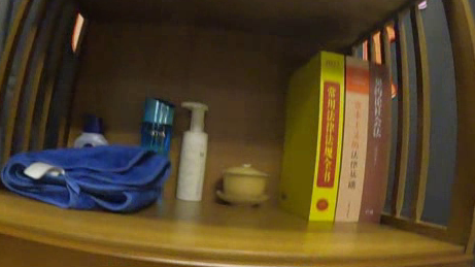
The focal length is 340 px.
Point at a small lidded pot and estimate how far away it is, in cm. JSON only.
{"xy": [245, 184], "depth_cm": 53.8}
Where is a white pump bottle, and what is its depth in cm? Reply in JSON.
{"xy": [192, 154], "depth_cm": 57.4}
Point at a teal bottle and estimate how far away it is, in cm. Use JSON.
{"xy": [156, 124], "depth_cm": 55.6}
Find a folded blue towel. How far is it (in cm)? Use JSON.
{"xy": [91, 177], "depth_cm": 35.2}
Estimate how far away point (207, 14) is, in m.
0.576
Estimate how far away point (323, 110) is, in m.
0.462
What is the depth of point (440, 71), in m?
1.080
